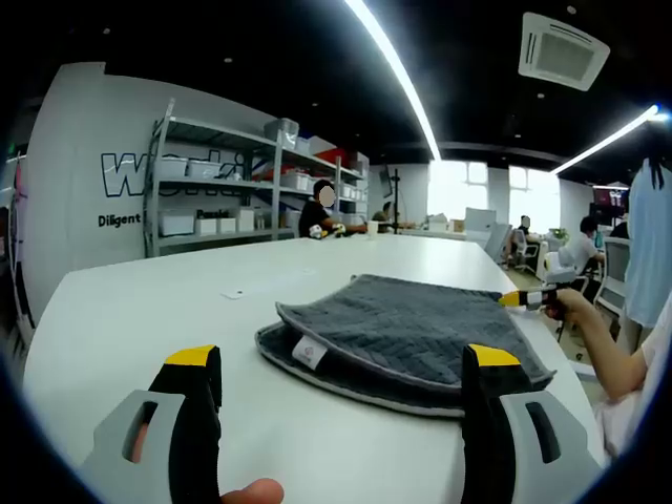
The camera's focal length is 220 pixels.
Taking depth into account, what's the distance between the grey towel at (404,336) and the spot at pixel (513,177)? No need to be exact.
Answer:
Around 21 ft, point to point.
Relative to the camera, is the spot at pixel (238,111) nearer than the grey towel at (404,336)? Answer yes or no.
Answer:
no
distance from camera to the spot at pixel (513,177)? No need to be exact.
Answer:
Somewhere near 14 ft.
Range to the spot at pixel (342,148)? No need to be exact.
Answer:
The spot at pixel (342,148) sits about 17 ft away.
